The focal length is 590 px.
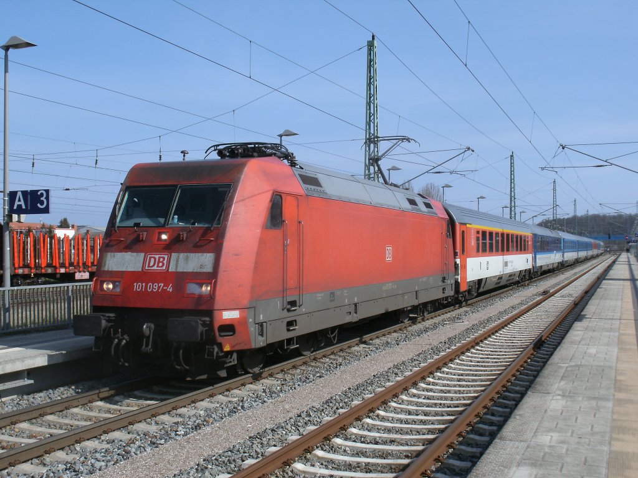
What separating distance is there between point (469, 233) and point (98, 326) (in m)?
14.5

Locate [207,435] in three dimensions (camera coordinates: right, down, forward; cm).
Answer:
(-124, 218, 652)

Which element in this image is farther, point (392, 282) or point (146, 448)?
point (392, 282)

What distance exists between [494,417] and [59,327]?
29.9ft

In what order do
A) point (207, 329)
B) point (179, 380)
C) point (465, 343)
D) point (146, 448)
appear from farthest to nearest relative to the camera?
1. point (465, 343)
2. point (179, 380)
3. point (207, 329)
4. point (146, 448)

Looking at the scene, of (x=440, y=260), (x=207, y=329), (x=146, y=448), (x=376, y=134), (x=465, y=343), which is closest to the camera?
(x=146, y=448)

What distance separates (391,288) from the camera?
43.6 ft

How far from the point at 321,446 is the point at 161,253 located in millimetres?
3767

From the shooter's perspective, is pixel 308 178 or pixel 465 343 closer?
pixel 308 178

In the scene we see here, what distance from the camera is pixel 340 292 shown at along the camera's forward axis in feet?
35.7

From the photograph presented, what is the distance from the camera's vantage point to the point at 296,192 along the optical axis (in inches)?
372

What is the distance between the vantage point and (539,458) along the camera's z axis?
17.0 feet

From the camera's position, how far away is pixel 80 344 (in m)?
9.62

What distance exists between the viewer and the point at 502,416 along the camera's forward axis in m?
7.37

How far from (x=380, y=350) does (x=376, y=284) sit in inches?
54.6

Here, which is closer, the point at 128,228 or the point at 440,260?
the point at 128,228

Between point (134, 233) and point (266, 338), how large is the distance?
2.52m

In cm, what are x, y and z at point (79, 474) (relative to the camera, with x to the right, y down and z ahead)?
(-223, 219, 548)

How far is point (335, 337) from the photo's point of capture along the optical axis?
1176 cm

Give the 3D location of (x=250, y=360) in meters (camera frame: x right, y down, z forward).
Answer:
(-1.06, 1.88, 9.09)

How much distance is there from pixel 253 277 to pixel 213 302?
30.0 inches

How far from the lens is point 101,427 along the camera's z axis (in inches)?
262

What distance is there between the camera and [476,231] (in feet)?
69.9
